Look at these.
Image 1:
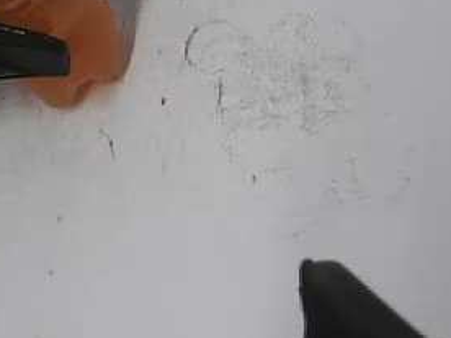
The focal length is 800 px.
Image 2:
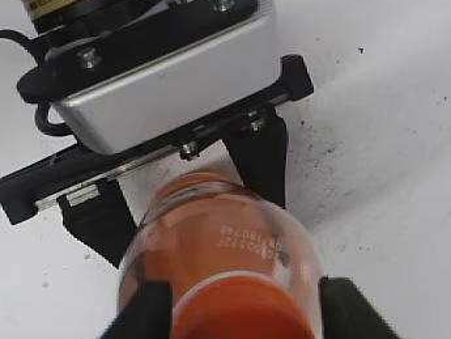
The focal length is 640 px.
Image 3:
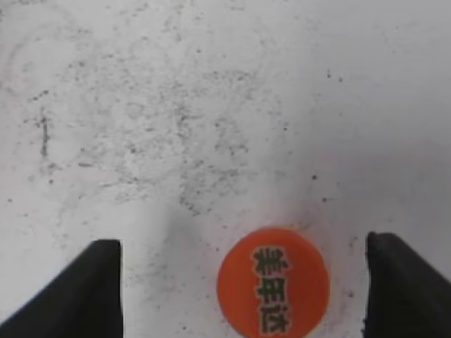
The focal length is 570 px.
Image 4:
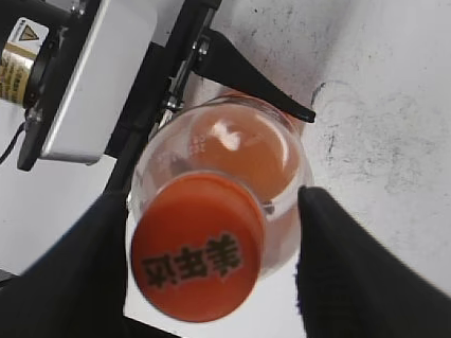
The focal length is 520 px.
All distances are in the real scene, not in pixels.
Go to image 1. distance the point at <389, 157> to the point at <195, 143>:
0.09 m
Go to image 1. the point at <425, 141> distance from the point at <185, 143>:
0.11 m
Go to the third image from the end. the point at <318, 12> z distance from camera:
0.35 m
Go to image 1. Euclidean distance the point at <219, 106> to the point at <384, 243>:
0.10 m
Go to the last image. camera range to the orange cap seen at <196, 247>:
0.11 m
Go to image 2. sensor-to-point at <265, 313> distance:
0.11 m
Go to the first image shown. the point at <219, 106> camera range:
0.39 m
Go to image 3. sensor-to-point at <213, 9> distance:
0.16 m
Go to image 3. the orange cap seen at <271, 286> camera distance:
0.14 m
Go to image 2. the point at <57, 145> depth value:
0.35 m
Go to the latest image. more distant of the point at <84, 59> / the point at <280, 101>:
The point at <280, 101>
